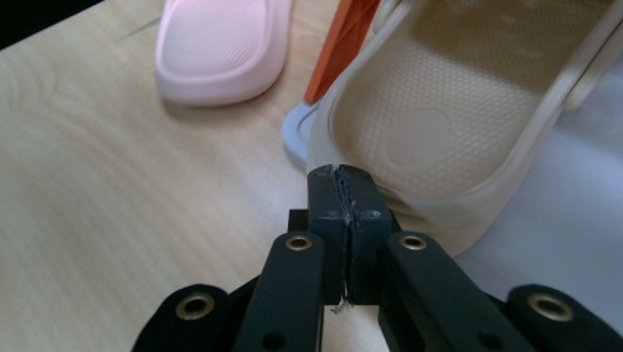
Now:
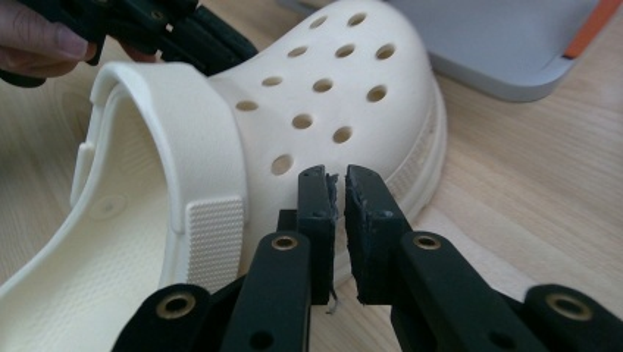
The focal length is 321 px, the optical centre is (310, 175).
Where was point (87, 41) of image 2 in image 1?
out of view
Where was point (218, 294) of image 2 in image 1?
on the gripper
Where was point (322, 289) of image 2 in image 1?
on the gripper
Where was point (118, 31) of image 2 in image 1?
out of view
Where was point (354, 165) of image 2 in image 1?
moved
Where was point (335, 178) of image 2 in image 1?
moved
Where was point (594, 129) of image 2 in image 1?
out of view
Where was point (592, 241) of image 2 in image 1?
out of view
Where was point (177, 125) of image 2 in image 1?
out of view
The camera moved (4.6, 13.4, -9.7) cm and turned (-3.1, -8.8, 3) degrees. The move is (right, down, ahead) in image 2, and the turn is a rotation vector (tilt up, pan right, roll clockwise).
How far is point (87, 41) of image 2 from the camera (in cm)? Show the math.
Match in image 1: out of view, so can't triangulate
Depth ~ 14.0 cm
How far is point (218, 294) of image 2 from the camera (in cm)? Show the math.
Match in image 1: it moves with the camera, so can't triangulate
Depth ~ 6.3 cm
